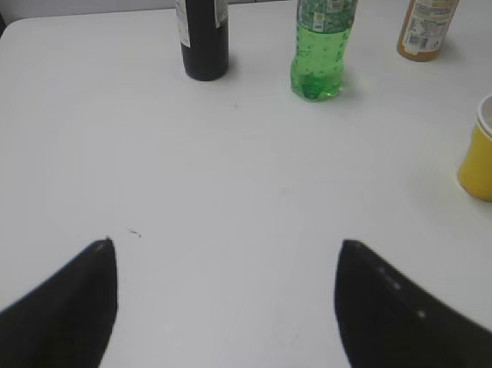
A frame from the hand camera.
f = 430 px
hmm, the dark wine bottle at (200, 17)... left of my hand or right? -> left
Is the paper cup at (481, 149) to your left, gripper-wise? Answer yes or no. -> No
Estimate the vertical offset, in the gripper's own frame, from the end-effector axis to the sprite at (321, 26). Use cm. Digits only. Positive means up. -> 4.5
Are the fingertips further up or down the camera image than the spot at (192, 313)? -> Up
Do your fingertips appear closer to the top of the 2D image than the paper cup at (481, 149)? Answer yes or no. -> No
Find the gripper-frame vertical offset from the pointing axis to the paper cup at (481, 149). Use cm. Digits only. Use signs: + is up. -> -4.6
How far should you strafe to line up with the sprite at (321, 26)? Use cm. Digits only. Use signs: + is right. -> 9.8
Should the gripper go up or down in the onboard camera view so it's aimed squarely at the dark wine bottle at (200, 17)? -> up
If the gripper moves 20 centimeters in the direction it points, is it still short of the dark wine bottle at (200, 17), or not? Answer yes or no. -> Yes
